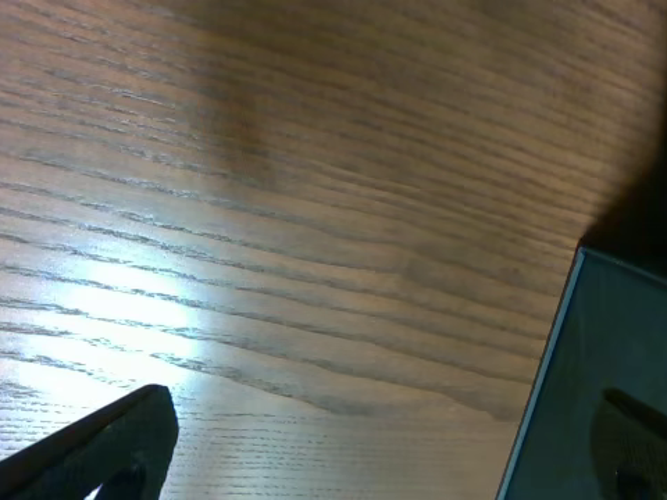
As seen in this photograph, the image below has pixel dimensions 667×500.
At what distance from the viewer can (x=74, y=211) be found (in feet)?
0.530

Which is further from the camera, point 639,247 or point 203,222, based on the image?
point 639,247

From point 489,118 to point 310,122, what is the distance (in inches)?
2.83

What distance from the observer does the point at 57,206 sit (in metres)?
0.160

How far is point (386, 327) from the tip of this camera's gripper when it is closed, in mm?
102

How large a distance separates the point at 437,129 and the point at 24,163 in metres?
0.142

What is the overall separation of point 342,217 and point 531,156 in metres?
0.085

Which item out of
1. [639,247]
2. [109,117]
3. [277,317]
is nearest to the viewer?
[109,117]

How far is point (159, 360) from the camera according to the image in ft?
0.599

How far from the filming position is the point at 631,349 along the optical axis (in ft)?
0.557

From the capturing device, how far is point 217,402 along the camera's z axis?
193mm

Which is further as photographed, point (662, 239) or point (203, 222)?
point (662, 239)

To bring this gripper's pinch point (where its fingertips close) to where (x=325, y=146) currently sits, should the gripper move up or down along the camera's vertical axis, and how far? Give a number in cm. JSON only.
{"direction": "up", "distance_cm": 7.2}

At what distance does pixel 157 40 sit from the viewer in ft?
0.492

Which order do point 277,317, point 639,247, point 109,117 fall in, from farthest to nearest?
point 639,247, point 277,317, point 109,117

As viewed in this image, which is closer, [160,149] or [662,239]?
[160,149]

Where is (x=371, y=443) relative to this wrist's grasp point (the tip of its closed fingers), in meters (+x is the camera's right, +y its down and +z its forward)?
(0.010, 0.058, 0.119)

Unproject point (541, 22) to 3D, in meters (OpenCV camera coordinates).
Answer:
(0.081, -0.089, 0.168)

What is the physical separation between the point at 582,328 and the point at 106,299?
199mm

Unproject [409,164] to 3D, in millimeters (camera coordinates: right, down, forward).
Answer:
(30, -34, 176)

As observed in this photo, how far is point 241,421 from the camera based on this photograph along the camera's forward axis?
0.648 feet

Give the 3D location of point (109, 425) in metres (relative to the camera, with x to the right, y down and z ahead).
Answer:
(-0.037, 0.029, 0.078)

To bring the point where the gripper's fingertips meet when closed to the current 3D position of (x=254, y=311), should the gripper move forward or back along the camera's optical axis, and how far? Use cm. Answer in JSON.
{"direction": "forward", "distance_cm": 8.9}

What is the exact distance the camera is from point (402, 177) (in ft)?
0.581

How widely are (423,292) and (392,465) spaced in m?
0.092

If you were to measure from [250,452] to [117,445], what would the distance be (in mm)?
134

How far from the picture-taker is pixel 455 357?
0.207m
